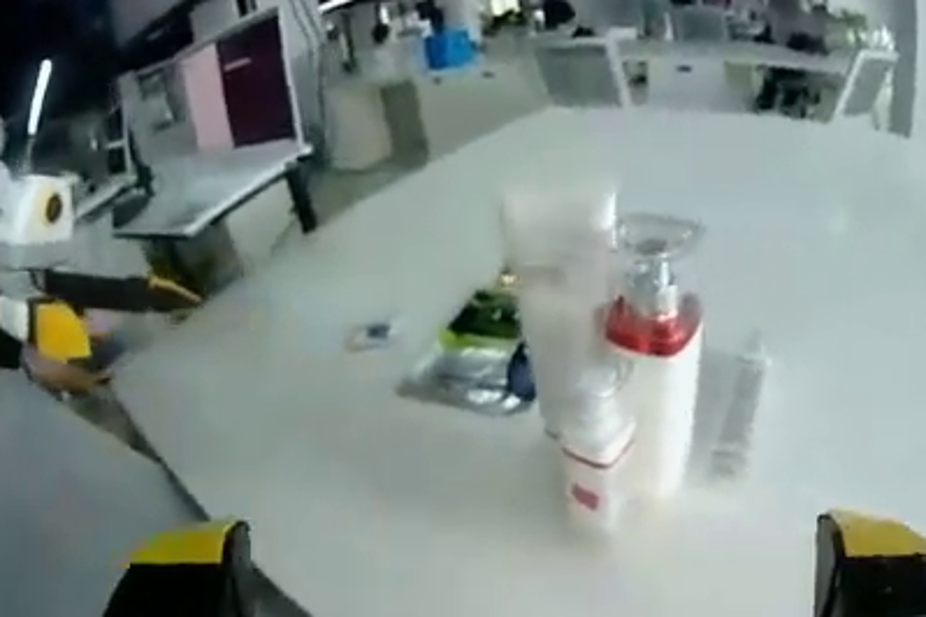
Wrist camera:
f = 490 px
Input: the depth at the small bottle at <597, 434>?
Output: 7.9 inches
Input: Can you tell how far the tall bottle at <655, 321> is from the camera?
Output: 8.0 inches
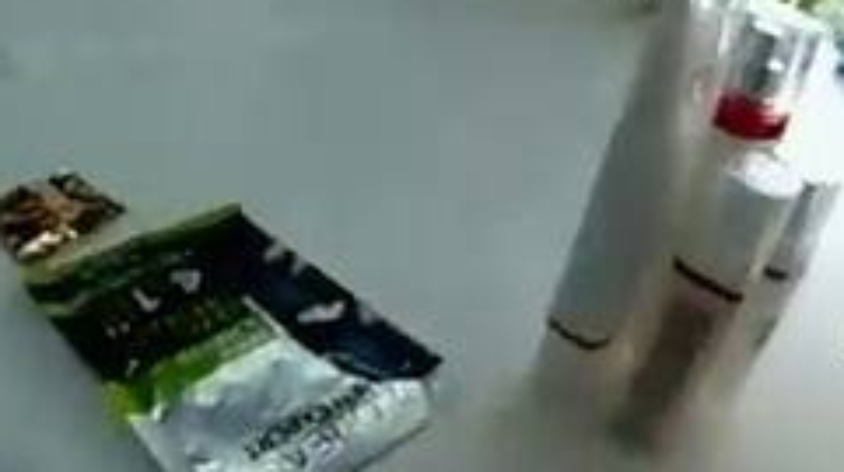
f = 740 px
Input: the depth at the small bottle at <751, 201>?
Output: 9.2 inches
